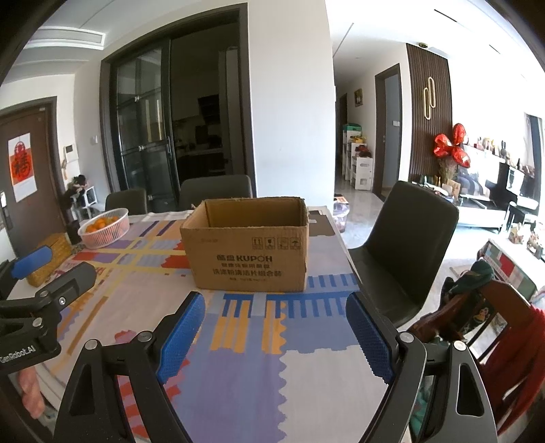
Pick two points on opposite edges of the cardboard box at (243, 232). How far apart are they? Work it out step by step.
True size ≈ 20.6 cm
Edge pixels: (243, 198), (245, 291)
Apparent size = sqrt((245 - 243)^2 + (291 - 198)^2) = 93 px
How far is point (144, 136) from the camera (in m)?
1.524
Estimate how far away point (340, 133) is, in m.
4.017
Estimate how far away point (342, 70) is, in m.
2.888
